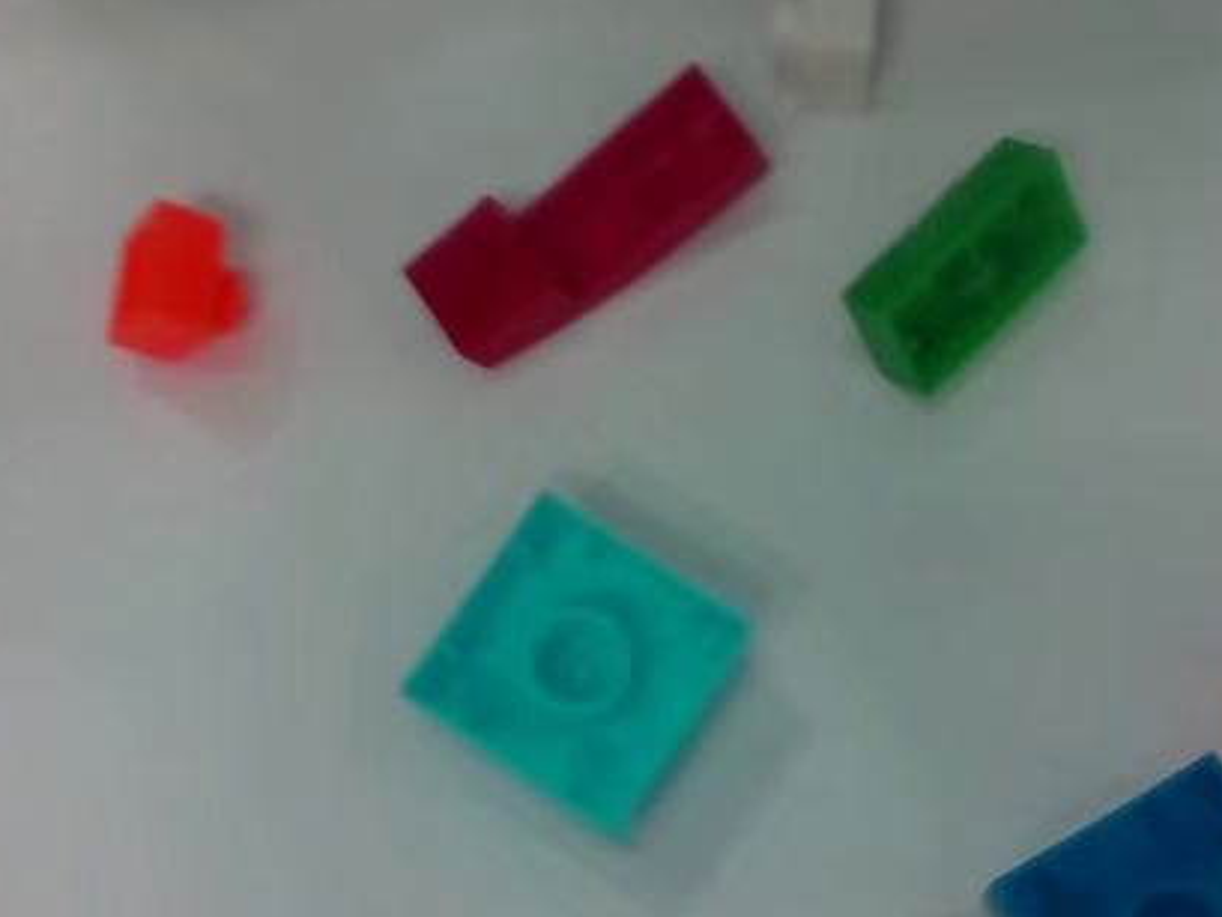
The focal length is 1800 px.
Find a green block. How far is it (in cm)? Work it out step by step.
Position in the image: (993, 243)
Edges: (876, 356), (1062, 175)
Size in the image = √((1062 − 876)² + (356 − 175)²) = 260 px
Actual size ≈ 3.3 cm
Depth = focal length × actual size ÷ size in the image = 1800 × 3.3 ÷ 260 = 22.8 cm
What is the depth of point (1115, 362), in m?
0.240
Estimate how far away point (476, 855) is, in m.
0.224
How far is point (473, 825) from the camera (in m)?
0.226
